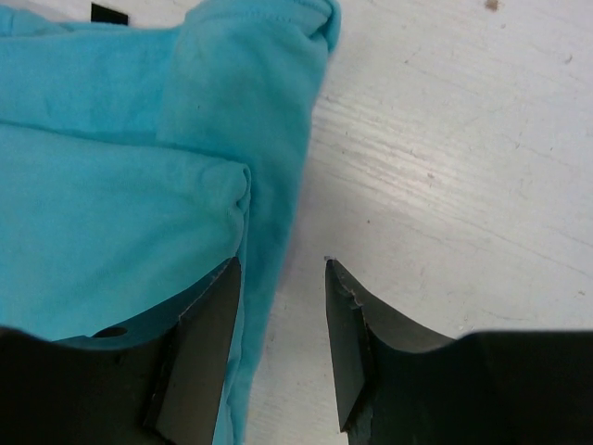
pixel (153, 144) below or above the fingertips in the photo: Above.
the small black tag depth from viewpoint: 17.5 centimetres.
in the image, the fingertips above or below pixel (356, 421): Above.
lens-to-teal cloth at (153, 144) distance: 17.1 centimetres.
